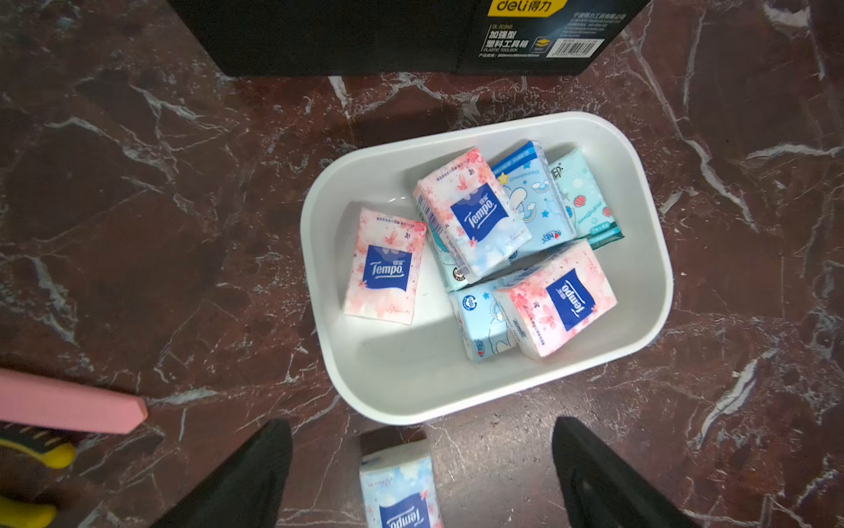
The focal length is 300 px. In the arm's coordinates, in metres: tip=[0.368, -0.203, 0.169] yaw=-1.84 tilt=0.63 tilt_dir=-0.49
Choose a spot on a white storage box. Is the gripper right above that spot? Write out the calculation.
White storage box: at (402, 372)
Spot straight below the gripper: (394, 358)
Error right in the image ≈ 0.007 m
Error up in the image ≈ -0.009 m
Image right, in the arm's axes = (cos(yaw), sin(yaw)) = (cos(-1.84), sin(-1.84)) = (-0.266, -0.964)
Image up, in the arm's axes = (-sin(yaw), cos(yaw)) = (0.964, -0.266)
Move = error right × image right + error up × image up = 0.007 × (-0.266, -0.964) + (-0.009) × (0.964, -0.266) = (-0.011, -0.004) m
New position = tip + move = (0.368, -0.203) + (-0.011, -0.004) = (0.357, -0.207) m
Distance to move = √((-0.011)² + (-0.004)²) = 0.012 m
Lined up (within 0.02 m)? 0.012 < 0.02, so yes
